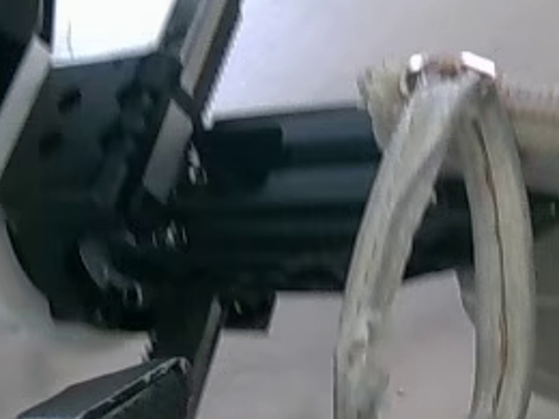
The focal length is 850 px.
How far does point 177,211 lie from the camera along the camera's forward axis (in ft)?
0.56

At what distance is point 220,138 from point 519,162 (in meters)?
0.07

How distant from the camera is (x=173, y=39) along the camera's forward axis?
7.10 inches

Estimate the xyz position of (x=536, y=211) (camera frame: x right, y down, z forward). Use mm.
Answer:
(42, 0, 135)

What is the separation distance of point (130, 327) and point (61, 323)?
14 mm

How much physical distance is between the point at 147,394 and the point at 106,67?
9.6 centimetres

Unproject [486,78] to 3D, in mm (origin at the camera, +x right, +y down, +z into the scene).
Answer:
(30, -19, 121)

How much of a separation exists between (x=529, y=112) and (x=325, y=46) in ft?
0.89

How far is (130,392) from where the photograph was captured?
0.287ft

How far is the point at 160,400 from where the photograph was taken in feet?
0.30

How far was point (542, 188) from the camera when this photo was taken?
5.18 inches

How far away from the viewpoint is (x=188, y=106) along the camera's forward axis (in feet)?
0.57

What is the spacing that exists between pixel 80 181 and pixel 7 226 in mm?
17

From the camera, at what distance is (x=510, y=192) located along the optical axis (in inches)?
4.81

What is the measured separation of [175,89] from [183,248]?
31 mm

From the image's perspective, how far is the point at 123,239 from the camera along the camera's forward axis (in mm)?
163

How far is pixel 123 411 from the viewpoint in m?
0.08

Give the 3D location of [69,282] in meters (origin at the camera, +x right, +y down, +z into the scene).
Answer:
(-0.040, 0.014, 0.170)
